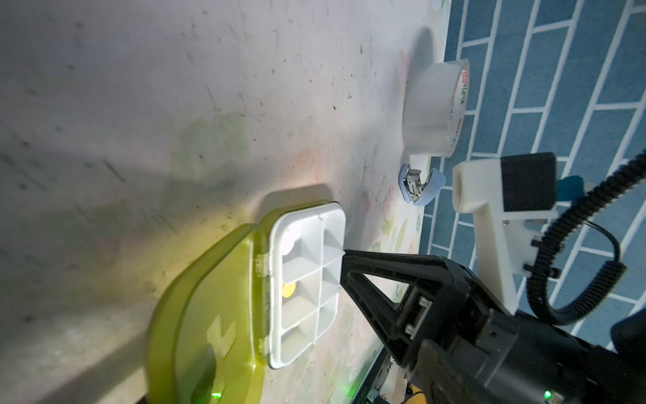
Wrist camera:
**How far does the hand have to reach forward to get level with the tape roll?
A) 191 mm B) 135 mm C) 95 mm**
A

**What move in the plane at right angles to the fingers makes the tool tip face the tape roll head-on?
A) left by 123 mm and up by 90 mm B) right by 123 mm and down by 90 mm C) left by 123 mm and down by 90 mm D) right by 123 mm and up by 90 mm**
D

